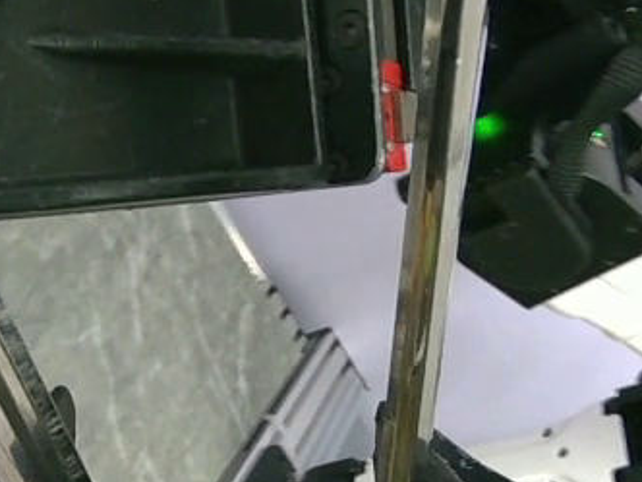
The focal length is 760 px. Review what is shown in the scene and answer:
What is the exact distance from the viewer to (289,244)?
83.2 cm

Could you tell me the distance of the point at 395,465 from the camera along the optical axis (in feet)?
0.373

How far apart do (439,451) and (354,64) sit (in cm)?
6.7

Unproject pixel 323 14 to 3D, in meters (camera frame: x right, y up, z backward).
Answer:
(0.000, 0.039, -0.137)

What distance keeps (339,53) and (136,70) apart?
0.037m

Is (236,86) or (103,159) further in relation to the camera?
(236,86)

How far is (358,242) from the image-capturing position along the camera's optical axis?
80.7 cm

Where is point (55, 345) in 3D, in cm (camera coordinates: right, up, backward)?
(-19.8, -7.7, -54.5)

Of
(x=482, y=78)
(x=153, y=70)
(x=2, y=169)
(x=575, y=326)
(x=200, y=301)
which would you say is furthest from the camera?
(x=575, y=326)

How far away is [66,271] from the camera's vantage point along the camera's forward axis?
580 mm

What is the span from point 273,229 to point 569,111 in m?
0.614

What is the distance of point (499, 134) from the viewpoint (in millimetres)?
237

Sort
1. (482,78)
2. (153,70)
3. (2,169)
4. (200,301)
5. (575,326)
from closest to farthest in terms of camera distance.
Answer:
(2,169), (153,70), (482,78), (200,301), (575,326)

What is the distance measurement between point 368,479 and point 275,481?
0.170m

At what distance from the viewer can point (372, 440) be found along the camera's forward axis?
2.832ft

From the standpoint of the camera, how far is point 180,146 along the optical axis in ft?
0.406

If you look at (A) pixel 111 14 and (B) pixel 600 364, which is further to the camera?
(B) pixel 600 364

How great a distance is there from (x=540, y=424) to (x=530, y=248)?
2.110 ft

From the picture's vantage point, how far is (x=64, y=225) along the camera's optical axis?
0.595 meters

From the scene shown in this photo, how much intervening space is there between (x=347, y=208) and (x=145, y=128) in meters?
0.677

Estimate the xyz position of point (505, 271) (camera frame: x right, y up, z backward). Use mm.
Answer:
(60, -11, -256)

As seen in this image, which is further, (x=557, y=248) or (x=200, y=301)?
(x=200, y=301)

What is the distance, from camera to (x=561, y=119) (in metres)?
0.230
